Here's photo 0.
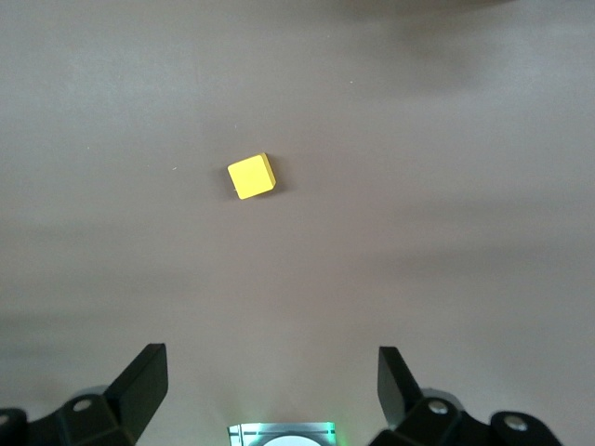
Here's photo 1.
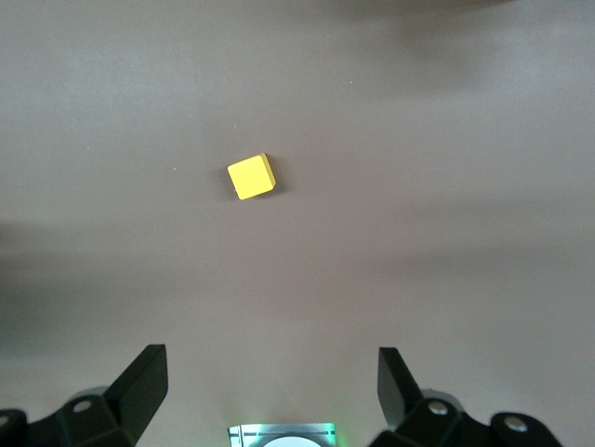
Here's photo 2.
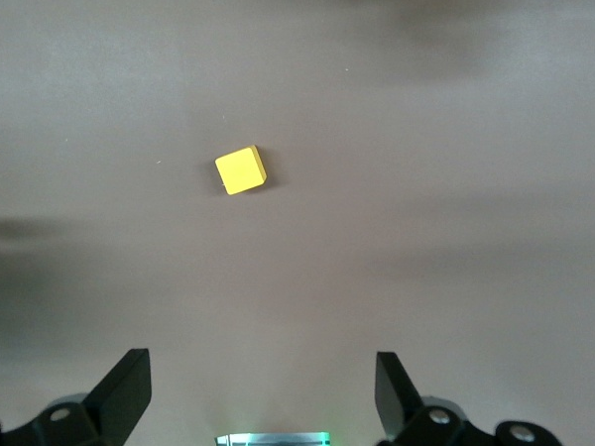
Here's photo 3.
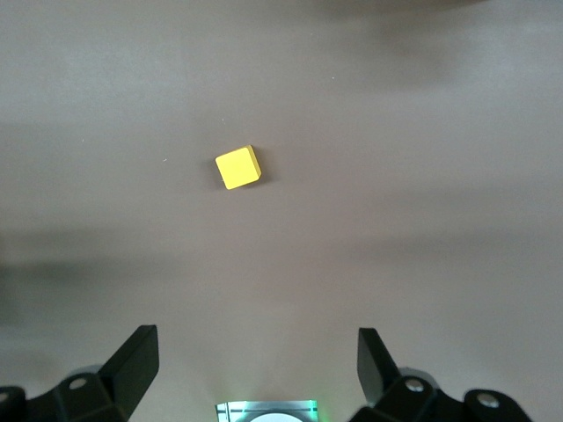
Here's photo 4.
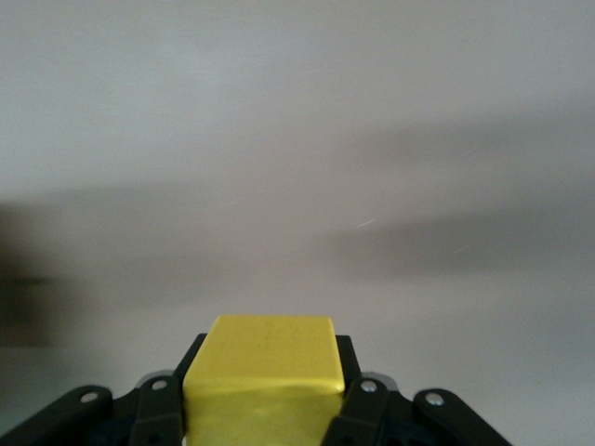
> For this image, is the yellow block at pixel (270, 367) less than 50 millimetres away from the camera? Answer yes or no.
No
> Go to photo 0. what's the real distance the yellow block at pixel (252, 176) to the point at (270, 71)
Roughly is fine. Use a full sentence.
Taking depth into account, the yellow block at pixel (252, 176) and the point at (270, 71) are 149 millimetres apart.
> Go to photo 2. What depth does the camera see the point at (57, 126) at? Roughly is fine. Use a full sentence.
Along the camera's viewing axis, the point at (57, 126) is 522 millimetres out.
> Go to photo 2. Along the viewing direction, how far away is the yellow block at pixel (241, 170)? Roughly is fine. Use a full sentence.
From where the picture was taken, the yellow block at pixel (241, 170) is about 489 millimetres away.
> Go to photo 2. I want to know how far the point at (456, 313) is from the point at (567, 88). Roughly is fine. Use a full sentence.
The distance from the point at (456, 313) to the point at (567, 88) is 346 millimetres.
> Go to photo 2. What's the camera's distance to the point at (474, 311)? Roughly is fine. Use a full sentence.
Measured from the camera, the point at (474, 311) is 589 millimetres away.
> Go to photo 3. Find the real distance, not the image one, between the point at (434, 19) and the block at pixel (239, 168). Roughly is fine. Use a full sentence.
The 3D distance between the point at (434, 19) and the block at pixel (239, 168) comes to 342 millimetres.
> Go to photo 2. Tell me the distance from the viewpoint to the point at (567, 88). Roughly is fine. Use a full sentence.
The distance from the camera to the point at (567, 88) is 501 millimetres.
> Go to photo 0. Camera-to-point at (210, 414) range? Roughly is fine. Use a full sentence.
The depth of the point at (210, 414) is 657 millimetres.
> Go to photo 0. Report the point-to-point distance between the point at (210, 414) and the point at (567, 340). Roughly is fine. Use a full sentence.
The distance of the point at (210, 414) from the point at (567, 340) is about 634 millimetres.
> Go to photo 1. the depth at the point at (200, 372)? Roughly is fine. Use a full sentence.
The z-distance from the camera to the point at (200, 372) is 632 millimetres.
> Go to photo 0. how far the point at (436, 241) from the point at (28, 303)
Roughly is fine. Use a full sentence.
The distance from the point at (436, 241) to the point at (28, 303) is 682 millimetres.
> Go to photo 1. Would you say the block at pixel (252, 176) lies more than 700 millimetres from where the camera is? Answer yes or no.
No
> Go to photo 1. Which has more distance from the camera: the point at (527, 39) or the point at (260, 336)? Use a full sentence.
Of the point at (260, 336) and the point at (527, 39), the camera is farther from the point at (260, 336).
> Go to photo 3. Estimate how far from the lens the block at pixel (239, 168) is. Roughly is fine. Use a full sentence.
The distance from the camera to the block at pixel (239, 168) is 487 millimetres.
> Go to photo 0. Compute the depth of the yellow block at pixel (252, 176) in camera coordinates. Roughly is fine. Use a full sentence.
The yellow block at pixel (252, 176) sits 490 millimetres from the camera.
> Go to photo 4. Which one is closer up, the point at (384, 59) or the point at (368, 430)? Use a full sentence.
From the camera's viewpoint, the closer of the point at (384, 59) and the point at (368, 430) is the point at (368, 430).
